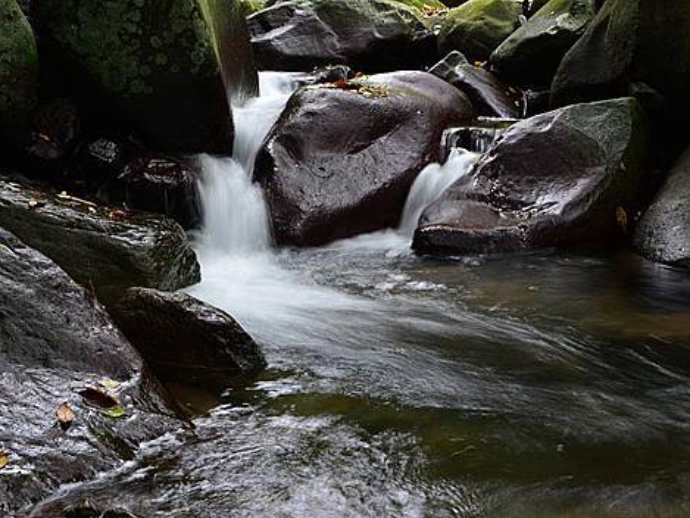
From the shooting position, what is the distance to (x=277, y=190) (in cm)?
811

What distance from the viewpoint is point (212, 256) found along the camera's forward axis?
7663 millimetres

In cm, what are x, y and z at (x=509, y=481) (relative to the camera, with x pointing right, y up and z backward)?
(63, -86, -312)

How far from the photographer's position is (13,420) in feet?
10.2

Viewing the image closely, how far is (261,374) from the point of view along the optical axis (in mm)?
4324

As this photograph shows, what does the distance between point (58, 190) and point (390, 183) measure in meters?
3.25

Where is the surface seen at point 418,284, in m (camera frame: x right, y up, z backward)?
(0.59, -0.21, -6.55)

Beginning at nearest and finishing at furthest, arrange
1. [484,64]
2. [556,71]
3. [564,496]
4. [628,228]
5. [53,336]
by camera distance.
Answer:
[564,496], [53,336], [628,228], [556,71], [484,64]

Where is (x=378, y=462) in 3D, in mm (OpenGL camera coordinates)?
(137, -823, -3284)

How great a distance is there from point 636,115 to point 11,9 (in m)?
5.97

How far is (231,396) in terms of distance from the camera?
398cm

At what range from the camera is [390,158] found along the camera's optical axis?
339 inches

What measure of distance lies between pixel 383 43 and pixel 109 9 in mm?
6276

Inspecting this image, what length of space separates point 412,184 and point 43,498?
6217 millimetres

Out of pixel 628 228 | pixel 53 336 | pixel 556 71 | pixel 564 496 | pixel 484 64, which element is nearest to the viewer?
pixel 564 496

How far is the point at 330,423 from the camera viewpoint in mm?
3682

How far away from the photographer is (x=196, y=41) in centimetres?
749

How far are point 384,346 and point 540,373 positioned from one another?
3.17 ft

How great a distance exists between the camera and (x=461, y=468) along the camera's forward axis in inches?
127

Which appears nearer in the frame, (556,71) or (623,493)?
(623,493)

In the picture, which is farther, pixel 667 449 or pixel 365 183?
pixel 365 183

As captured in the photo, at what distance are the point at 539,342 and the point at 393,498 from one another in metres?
2.34
